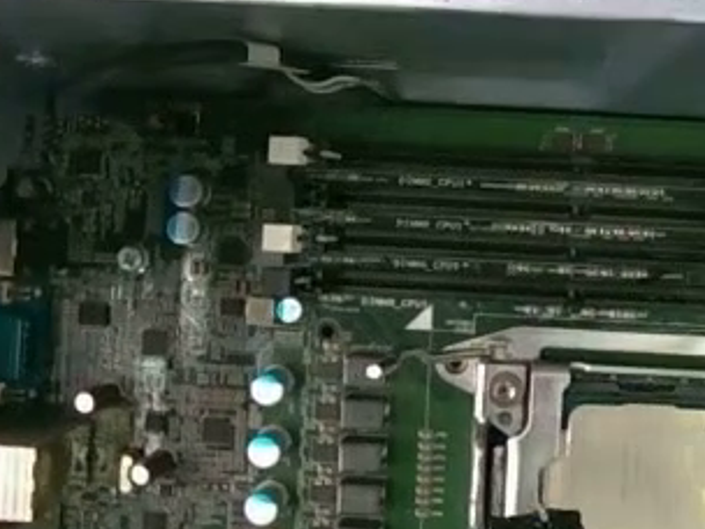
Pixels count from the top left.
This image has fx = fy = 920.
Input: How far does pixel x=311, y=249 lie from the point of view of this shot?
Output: The camera is 0.225m from pixel x=311, y=249.
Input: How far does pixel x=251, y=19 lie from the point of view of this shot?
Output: The camera is 0.163m from pixel x=251, y=19.
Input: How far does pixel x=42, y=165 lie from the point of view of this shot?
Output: The camera is 0.242m from pixel x=42, y=165.
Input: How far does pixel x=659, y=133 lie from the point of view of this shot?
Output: The camera is 0.217m from pixel x=659, y=133.
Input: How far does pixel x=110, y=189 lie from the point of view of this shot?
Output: The camera is 0.240m from pixel x=110, y=189.
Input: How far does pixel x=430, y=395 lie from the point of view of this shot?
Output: The camera is 0.230m from pixel x=430, y=395.
